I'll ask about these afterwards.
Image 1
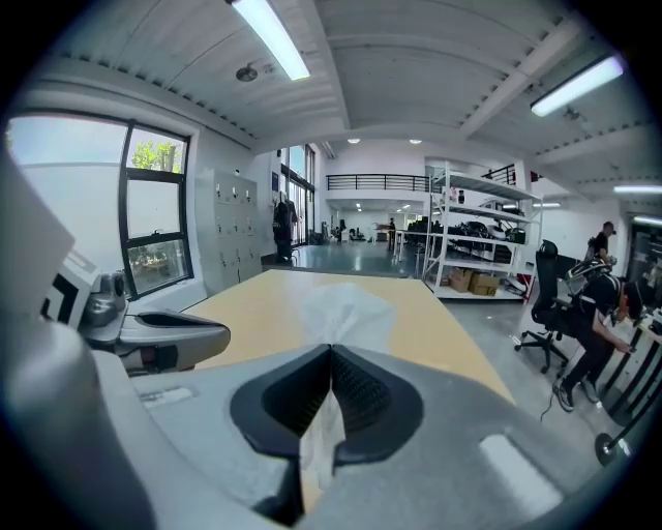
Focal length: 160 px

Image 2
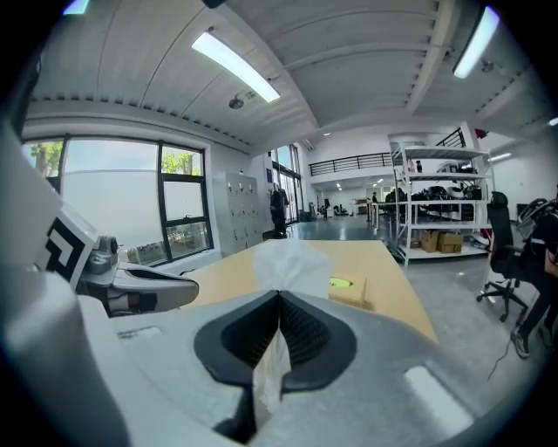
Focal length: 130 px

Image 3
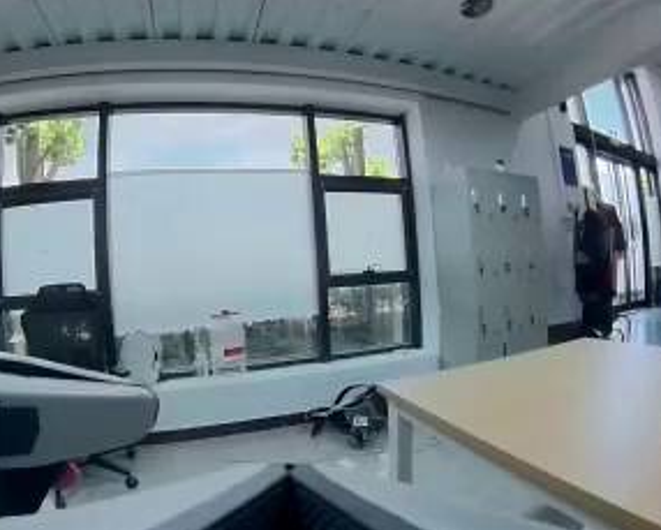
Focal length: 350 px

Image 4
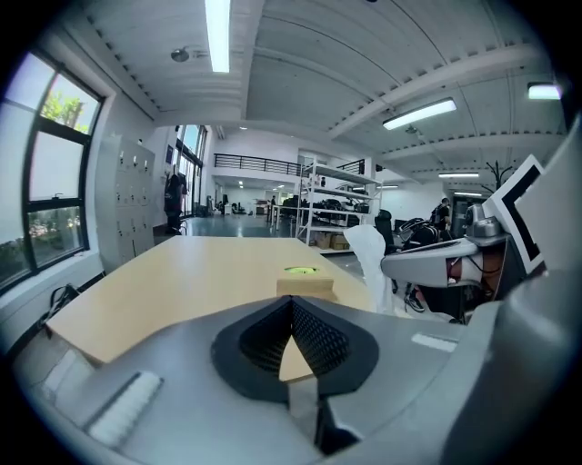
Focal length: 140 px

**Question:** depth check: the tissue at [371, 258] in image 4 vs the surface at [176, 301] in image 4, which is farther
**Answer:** My answer is the surface at [176, 301] in image 4.

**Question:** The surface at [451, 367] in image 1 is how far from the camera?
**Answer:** 0.28 m from the camera.

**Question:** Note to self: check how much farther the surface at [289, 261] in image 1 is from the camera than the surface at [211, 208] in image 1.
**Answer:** Around 1.85 m deeper.

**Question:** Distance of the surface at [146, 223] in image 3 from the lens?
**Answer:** The camera is 2.31 m from the surface at [146, 223] in image 3.

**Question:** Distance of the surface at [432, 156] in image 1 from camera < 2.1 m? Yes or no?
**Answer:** no

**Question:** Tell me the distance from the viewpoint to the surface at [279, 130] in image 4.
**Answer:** It's about 2.43 m away.

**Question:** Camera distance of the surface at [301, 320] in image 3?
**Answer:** Estimated at 2.70 m.

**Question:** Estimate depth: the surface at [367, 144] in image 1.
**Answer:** 4.26 m or so.

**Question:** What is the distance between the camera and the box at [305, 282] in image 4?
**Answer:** It's about 0.35 m away.

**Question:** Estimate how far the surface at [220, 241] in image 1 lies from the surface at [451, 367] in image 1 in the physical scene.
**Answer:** Just about 2.26 m.

